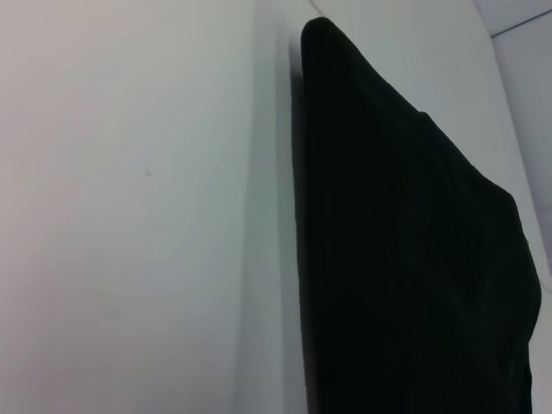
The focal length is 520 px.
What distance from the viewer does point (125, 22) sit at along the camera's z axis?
17.4 cm

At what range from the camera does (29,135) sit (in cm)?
13.2

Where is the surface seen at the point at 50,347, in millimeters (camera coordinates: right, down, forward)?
(-50, 31, 120)

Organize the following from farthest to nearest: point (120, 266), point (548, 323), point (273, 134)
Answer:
point (548, 323), point (273, 134), point (120, 266)

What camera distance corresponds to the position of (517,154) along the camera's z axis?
0.861m

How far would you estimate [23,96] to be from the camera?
13.4 centimetres

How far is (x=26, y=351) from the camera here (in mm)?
115

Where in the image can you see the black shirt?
[404, 260]

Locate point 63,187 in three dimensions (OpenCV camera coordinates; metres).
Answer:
(-0.053, -0.006, 0.136)

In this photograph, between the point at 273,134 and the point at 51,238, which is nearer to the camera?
the point at 51,238

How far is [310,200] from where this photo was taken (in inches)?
9.32

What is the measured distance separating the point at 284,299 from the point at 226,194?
4.7cm

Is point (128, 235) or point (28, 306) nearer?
point (28, 306)

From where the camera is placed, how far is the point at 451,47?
652 mm

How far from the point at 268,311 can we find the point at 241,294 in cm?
1.6

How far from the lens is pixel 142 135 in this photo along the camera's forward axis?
0.165 meters

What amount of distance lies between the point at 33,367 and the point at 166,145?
3.23 inches
